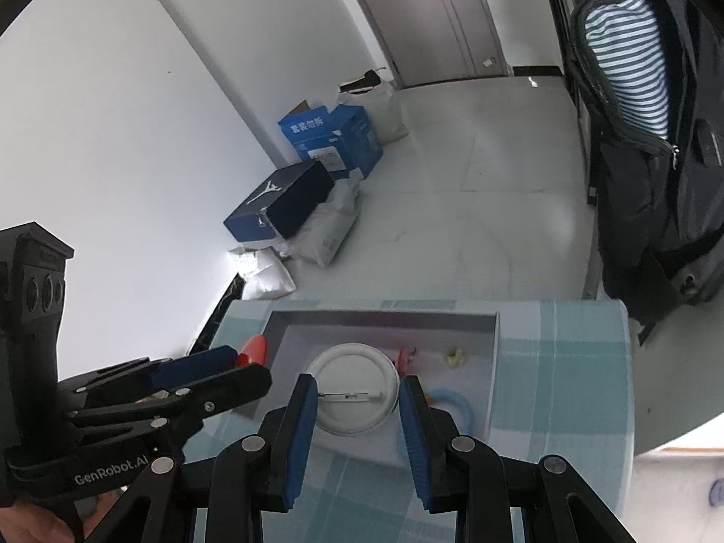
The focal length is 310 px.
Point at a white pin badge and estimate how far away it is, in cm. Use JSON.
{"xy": [353, 390], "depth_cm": 12.9}
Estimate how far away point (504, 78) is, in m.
1.506
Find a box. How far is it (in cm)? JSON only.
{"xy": [381, 319], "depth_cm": 22.0}
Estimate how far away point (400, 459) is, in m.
0.207
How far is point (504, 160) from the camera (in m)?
1.018
